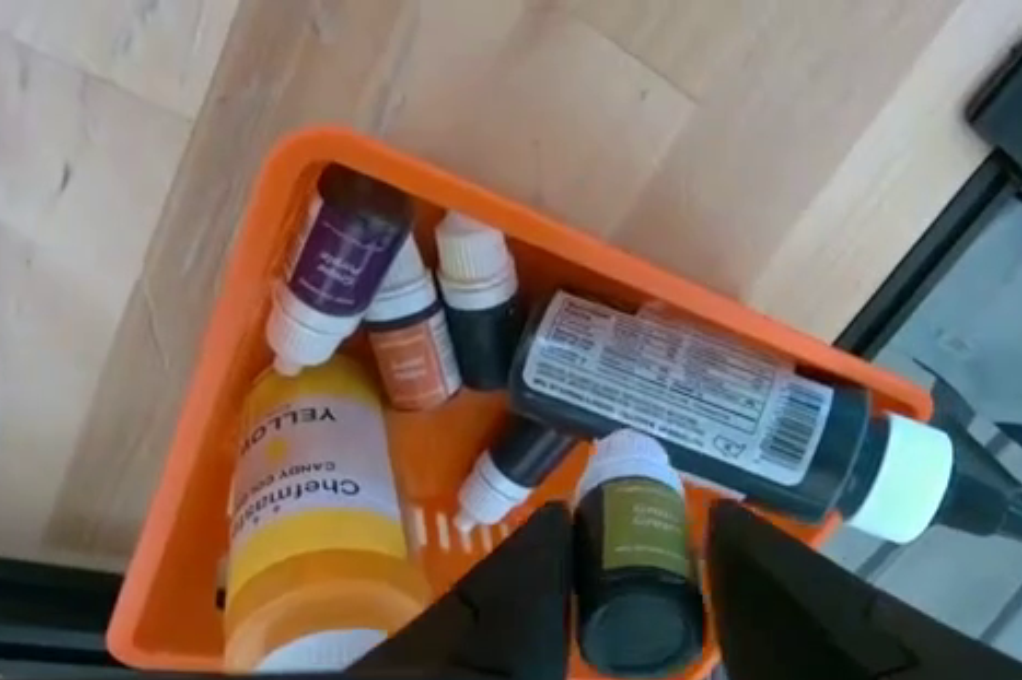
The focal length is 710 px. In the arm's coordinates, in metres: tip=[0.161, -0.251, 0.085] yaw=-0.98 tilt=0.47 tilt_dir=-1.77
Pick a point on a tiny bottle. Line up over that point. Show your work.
Tiny bottle: pixel (403, 320)
Where the gripper would land: (540, 358)
Gap right in the picture ~ -0.025 m
Gap up in the picture ~ 0.008 m
Picture right, in the arm's axes = (cos(yaw), sin(yaw)) = (cos(-0.98), sin(-0.98)) = (0.557, -0.830)
Picture up, in the arm's axes = (-sin(yaw), cos(yaw)) = (0.830, 0.557)
Move = gap right * picture right + gap up * picture up = -0.025 * (0.557, -0.830) + 0.008 * (0.830, 0.557) = (-0.007, 0.025) m
Target = tip + move = (0.161, -0.251) + (-0.007, 0.025) = (0.154, -0.226) m
Length of the move = sqrt((-0.007)**2 + 0.025**2) = 0.026 m
Lined up to begin with (within 0.02 m)? 0.026 >= 0.02, so no
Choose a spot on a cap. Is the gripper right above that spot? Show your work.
Cap: pixel (896, 514)
Where the gripper would land: (540, 358)
Gap right in the picture ~ 0.066 m
Gap up in the picture ~ -0.030 m
Picture right, in the arm's axes = (cos(yaw), sin(yaw)) = (cos(-0.98), sin(-0.98)) = (0.557, -0.830)
Picture up, in the arm's axes = (-sin(yaw), cos(yaw)) = (0.830, 0.557)
Move = gap right * picture right + gap up * picture up = 0.066 * (0.557, -0.830) + (-0.030) * (0.830, 0.557) = (0.012, -0.071) m
Target = tip + move = (0.161, -0.251) + (0.012, -0.071) = (0.173, -0.322) m
Length of the move = sqrt(0.012**2 + (-0.071)**2) = 0.072 m
Lined up (within 0.02 m)? 0.072 >= 0.02, so no
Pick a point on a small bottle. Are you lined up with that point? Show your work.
Small bottle: pixel (637, 582)
Where the gripper would land: (540, 358)
Gap right in the picture ~ -0.009 m (as if seen from straight overhead; perspective puts the point's pixel right of the landing spot)
Gap up in the picture ~ 0.016 m (as if seen from straight overhead; perspective puts the point's pixel below the landing spot)
Picture right, in the arm's axes = (cos(yaw), sin(yaw)) = (cos(-0.98), sin(-0.98)) = (0.557, -0.830)
Picture up, in the arm's axes = (-sin(yaw), cos(yaw)) = (0.830, 0.557)
Move = gap right * picture right + gap up * picture up = -0.009 * (0.557, -0.830) + 0.016 * (0.830, 0.557) = (0.008, 0.016) m
Target = tip + move = (0.161, -0.251) + (0.008, 0.016) = (0.169, -0.235) m
Length of the move = sqrt(0.008**2 + 0.016**2) = 0.018 m
Lined up (within 0.02 m)? 0.018 < 0.02, so yes
